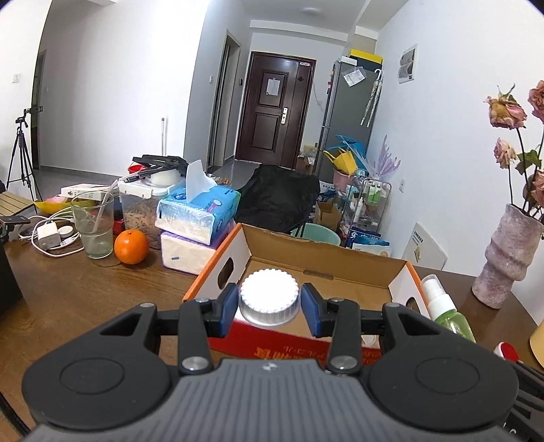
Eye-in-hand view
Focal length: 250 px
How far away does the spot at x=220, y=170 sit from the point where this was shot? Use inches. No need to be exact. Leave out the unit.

147

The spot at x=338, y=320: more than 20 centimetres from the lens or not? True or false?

false

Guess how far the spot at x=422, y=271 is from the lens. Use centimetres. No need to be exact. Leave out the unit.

54

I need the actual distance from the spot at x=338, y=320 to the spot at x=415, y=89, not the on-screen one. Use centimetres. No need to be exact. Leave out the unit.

213

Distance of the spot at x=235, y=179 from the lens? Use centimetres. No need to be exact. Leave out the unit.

351

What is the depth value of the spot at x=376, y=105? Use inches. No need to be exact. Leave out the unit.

99

